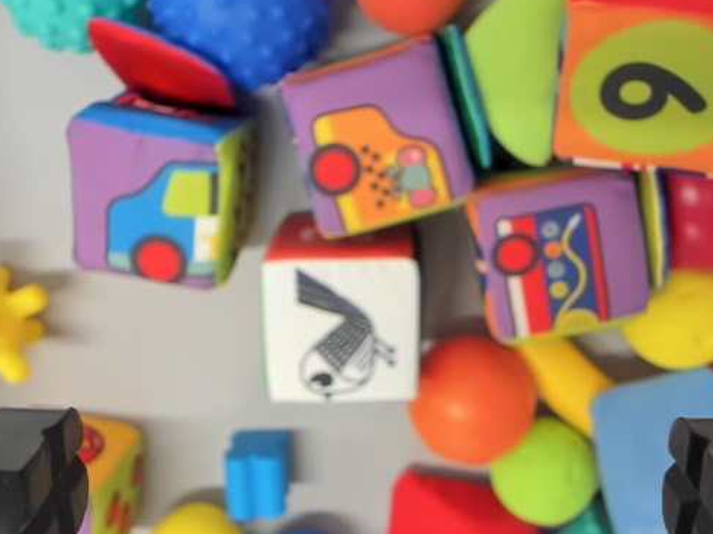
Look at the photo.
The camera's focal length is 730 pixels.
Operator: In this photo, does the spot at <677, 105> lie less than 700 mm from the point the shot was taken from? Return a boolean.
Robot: True
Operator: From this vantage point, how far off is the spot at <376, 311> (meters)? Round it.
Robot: 0.36 m
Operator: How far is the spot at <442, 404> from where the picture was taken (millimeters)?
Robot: 398 mm
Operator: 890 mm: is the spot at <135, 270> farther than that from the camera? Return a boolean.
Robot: False
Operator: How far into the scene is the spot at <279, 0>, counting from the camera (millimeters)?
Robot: 326 mm
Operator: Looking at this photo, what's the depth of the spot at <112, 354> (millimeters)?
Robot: 463 mm
